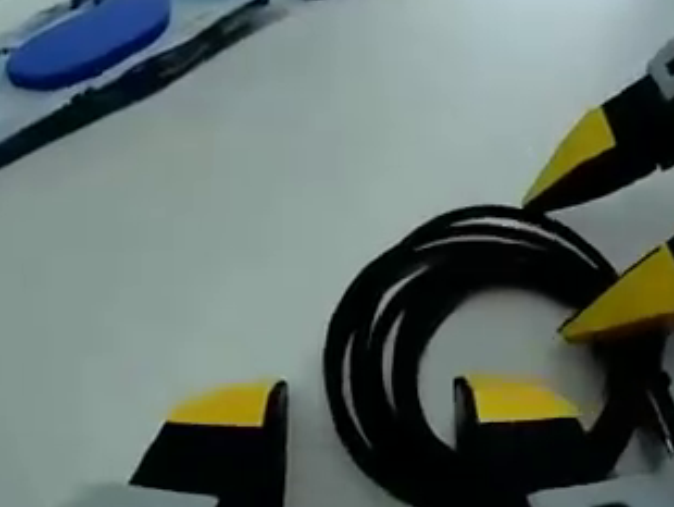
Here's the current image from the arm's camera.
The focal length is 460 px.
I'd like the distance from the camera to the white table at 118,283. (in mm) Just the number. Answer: 151
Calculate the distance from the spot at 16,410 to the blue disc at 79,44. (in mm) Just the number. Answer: 191
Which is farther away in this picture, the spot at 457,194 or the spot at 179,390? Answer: spot at 457,194
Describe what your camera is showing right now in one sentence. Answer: A coiled black cable lies on a white surface with black-and-yellow gripper fingers around it, and a flat blue oval object is in the top-left corner.
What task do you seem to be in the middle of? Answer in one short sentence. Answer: I seem to be handling a coiled black cable with two grippers.
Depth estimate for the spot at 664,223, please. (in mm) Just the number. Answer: 180
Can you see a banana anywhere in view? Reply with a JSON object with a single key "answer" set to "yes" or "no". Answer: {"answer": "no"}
